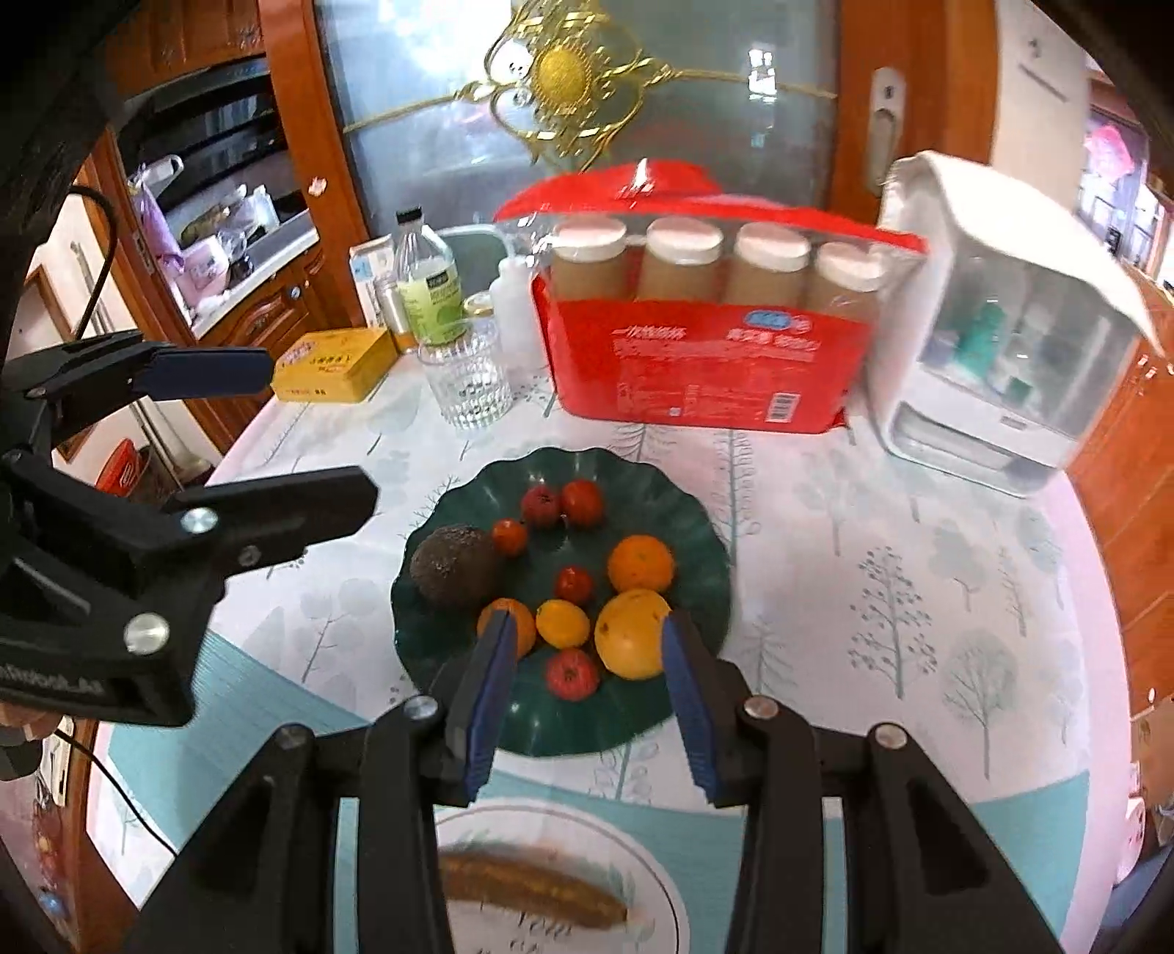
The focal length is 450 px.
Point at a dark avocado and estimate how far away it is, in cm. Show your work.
Position in the image: (450, 563)
Edges: (446, 610), (469, 525)
Size in the image = √((469 - 446)² + (610 - 525)²) = 88 px
Physical size ≈ 6.0 cm
Depth = focal length · physical size / size in the image = 450 · 6.0 / 88 = 30.7 cm
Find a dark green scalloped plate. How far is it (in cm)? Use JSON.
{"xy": [624, 723], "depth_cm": 24.6}
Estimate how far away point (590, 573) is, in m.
0.32
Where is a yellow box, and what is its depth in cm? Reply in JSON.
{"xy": [333, 364], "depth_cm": 47.3}
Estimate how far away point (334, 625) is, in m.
0.32
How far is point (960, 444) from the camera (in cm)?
33.1
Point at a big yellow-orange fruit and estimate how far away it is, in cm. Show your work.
Position in the image: (632, 633)
Edges: (623, 679), (637, 587)
Size in the image = √((637 - 623)² + (679 - 587)²) = 93 px
Physical size ≈ 5.6 cm
Depth = focal length · physical size / size in the image = 450 · 5.6 / 93 = 27.1 cm
